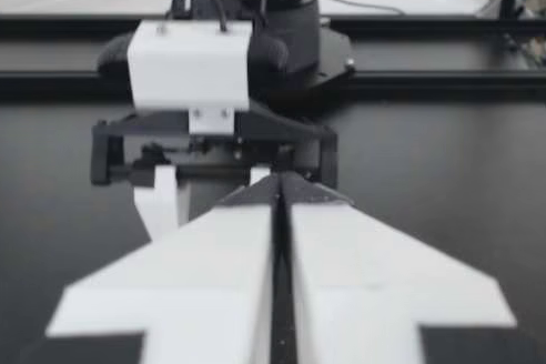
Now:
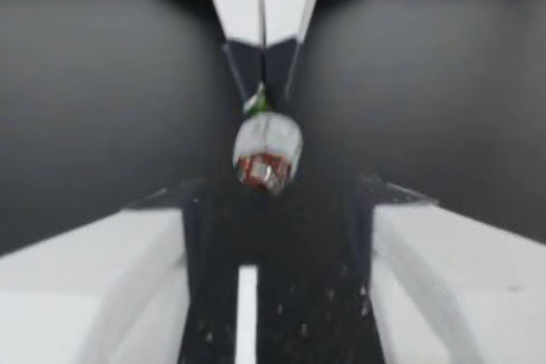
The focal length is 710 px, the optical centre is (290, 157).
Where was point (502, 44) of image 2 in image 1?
[462, 147]
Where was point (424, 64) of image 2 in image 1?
[399, 162]
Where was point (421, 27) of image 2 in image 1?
[397, 133]
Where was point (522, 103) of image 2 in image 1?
[477, 192]
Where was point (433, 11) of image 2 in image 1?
[407, 121]
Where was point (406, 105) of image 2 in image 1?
[384, 194]
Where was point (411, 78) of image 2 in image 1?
[388, 173]
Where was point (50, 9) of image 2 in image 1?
[96, 120]
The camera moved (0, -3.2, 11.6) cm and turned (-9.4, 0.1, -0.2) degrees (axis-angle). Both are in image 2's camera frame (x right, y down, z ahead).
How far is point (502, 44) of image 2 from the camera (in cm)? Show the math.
Same point in image 1: (462, 147)
Lens distortion: small
Without the rotation = (462, 147) rotated by (9.4, -0.1, 0.2) degrees = (464, 30)
Disparity in x = 464 - 502 = -38 px
Pixels from centre = 464 - 290 = 174 px
Depth = (focal length * move right - pixels from centre * move ahead) / disparity = (710 * 0 - 174 * 11.6) / (-38) = (0 - 2018.4) / (-38) = -2018.4 / (-38) = 53.1 cm
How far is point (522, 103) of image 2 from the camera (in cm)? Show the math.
Same point in image 1: (477, 192)
Lens distortion: small
Without the rotation = (477, 192) rotated by (9.4, -0.1, 0.2) degrees = (477, 76)
Disparity in x = 477 - 522 = -45 px
Pixels from centre = 477 - 290 = 187 px
Depth = (focal length * move right - pixels from centre * move ahead) / disparity = (710 * 0 - 187 * 11.6) / (-45) = (0 - 2169.2) / (-45) = -2169.2 / (-45) = 48.2 cm
